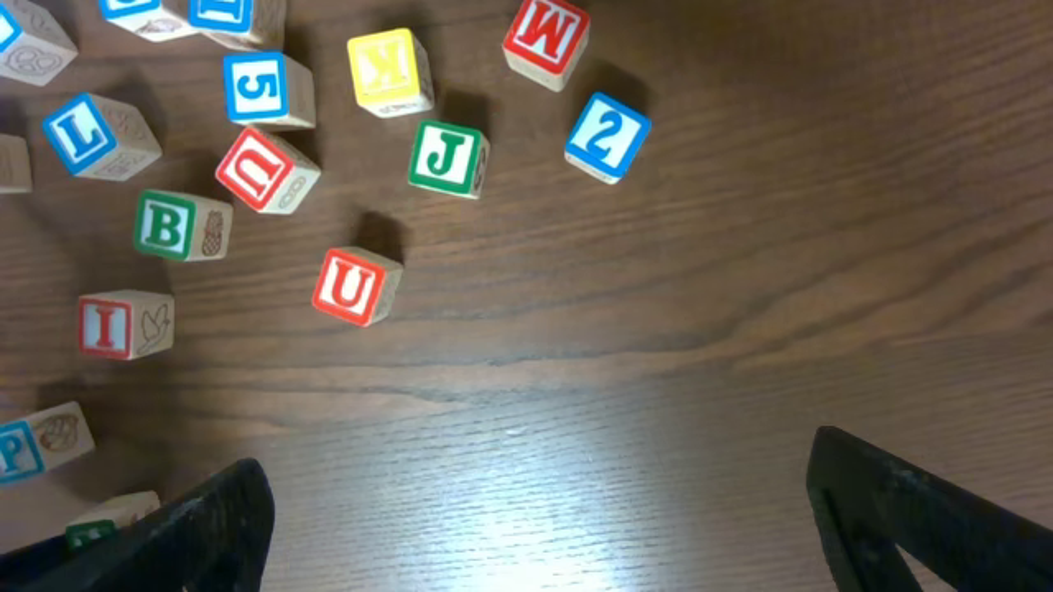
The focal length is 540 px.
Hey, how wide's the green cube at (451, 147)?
0.034 m
